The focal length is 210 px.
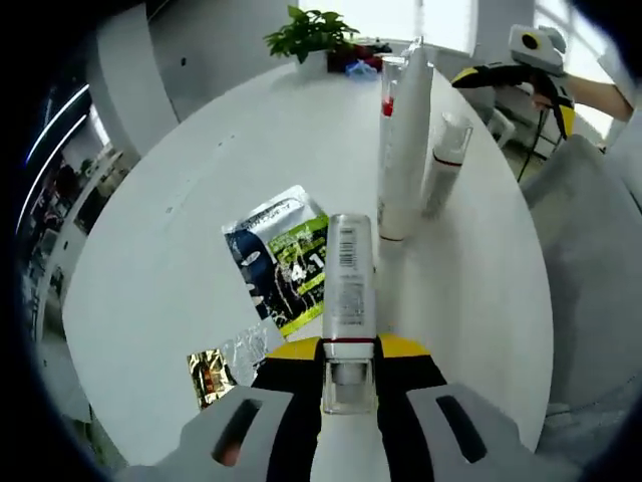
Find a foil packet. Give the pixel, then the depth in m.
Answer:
[209,374], 0.151 m

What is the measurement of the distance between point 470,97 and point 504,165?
120.5cm

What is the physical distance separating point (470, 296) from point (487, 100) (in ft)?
4.962

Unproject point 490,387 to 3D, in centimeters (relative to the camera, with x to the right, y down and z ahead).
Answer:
(13.8, 12.9, 12.8)

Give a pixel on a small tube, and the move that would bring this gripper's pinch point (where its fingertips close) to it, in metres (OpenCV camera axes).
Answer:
[348,276], offset (0.007, -0.034, -0.007)

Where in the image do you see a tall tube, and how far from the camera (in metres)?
[405, 151], 0.103 metres

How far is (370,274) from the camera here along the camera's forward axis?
0.120 m

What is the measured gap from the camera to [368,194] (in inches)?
10.20

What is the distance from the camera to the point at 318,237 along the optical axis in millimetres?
226

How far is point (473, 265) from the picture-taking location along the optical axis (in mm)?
196

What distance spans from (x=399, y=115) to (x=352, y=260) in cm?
8.4

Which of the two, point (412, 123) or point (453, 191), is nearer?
point (412, 123)

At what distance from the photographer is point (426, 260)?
0.672 ft

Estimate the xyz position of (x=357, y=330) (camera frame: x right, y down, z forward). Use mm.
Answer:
(8, 42, 102)

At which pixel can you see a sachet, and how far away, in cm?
(276, 260), 21.4 cm

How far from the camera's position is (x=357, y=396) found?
89 mm

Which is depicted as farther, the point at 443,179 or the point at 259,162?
the point at 259,162

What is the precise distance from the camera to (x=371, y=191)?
0.860 ft

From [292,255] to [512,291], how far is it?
0.806 feet

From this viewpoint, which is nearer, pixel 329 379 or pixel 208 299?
pixel 329 379

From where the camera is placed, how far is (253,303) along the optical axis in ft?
0.628

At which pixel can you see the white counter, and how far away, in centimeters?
(181, 211), 27.9 centimeters
